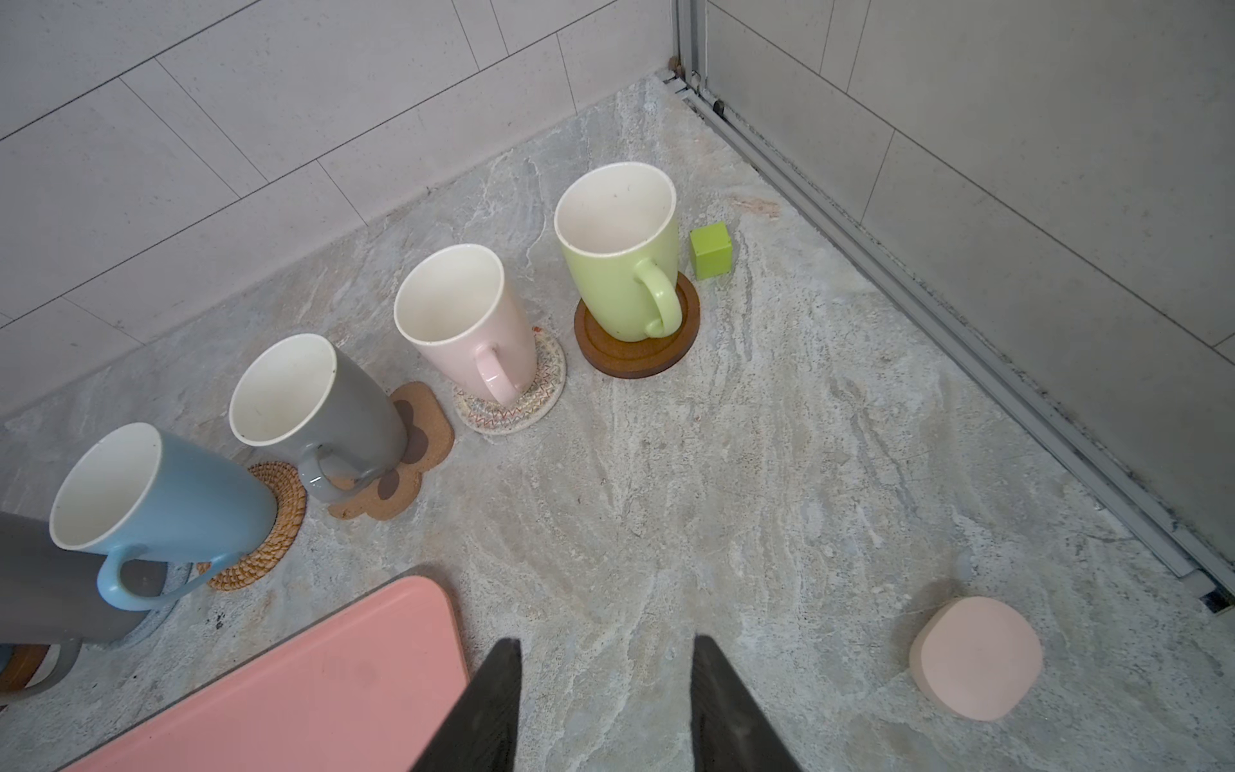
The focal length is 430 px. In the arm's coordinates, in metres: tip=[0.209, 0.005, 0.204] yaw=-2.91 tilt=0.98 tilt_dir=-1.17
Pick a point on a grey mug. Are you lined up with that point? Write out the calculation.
Grey mug: at (328, 427)
Where the gripper would land if lowered straight down: (677, 662)
Error right in the picture ≈ -0.212 m
Error up in the picture ≈ 0.125 m
Picture right, in the arm's axes = (cos(yaw), sin(yaw)) = (cos(-2.91), sin(-2.91)) = (-0.973, -0.230)
Picture up, in the arm's axes = (-sin(yaw), cos(yaw)) = (0.230, -0.973)
Move = error right * picture right + error up * picture up = -0.212 * (-0.973, -0.230) + 0.125 * (0.230, -0.973) = (0.235, -0.073) m
Goal = tip + move = (0.209, 0.005) + (0.235, -0.073) = (0.444, -0.068) m
Distance to move = sqrt(0.235^2 + (-0.073)^2) = 0.246 m
Lined up (within 0.02 m)? 0.246 >= 0.02, so no
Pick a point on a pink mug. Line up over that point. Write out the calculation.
Pink mug: at (473, 301)
Where the gripper would land if lowered straight down: (677, 662)
Error right in the picture ≈ -0.136 m
Error up in the picture ≈ 0.230 m
Picture right, in the arm's axes = (cos(yaw), sin(yaw)) = (cos(-2.91), sin(-2.91)) = (-0.973, -0.230)
Picture up, in the arm's axes = (-sin(yaw), cos(yaw)) = (0.230, -0.973)
Move = error right * picture right + error up * picture up = -0.136 * (-0.973, -0.230) + 0.230 * (0.230, -0.973) = (0.185, -0.193) m
Goal = tip + move = (0.209, 0.005) + (0.185, -0.193) = (0.394, -0.188) m
Distance to move = sqrt(0.185^2 + (-0.193)^2) = 0.267 m
Lined up before moving (within 0.02 m)? 0.267 >= 0.02, so no
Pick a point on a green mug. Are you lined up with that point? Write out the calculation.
Green mug: at (615, 218)
Where the gripper would land if lowered straight down: (677, 662)
Error right in the picture ≈ -0.019 m
Error up in the picture ≈ 0.275 m
Picture right, in the arm's axes = (cos(yaw), sin(yaw)) = (cos(-2.91), sin(-2.91)) = (-0.973, -0.230)
Picture up, in the arm's axes = (-sin(yaw), cos(yaw)) = (0.230, -0.973)
Move = error right * picture right + error up * picture up = -0.019 * (-0.973, -0.230) + 0.275 * (0.230, -0.973) = (0.082, -0.263) m
Goal = tip + move = (0.209, 0.005) + (0.082, -0.263) = (0.291, -0.258) m
Distance to move = sqrt(0.082^2 + (-0.263)^2) = 0.275 m
Lined up (within 0.02 m)? 0.275 >= 0.02, so no
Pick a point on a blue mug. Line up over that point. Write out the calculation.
Blue mug: at (152, 500)
Where the gripper would land if lowered straight down: (677, 662)
Error right in the picture ≈ -0.325 m
Error up in the picture ≈ 0.083 m
Picture right, in the arm's axes = (cos(yaw), sin(yaw)) = (cos(-2.91), sin(-2.91)) = (-0.973, -0.230)
Picture up, in the arm's axes = (-sin(yaw), cos(yaw)) = (0.230, -0.973)
Move = error right * picture right + error up * picture up = -0.325 * (-0.973, -0.230) + 0.083 * (0.230, -0.973) = (0.335, -0.006) m
Goal = tip + move = (0.209, 0.005) + (0.335, -0.006) = (0.544, -0.001) m
Distance to move = sqrt(0.335^2 + (-0.006)^2) = 0.335 m
Lined up before moving (within 0.02 m)? 0.335 >= 0.02, so no
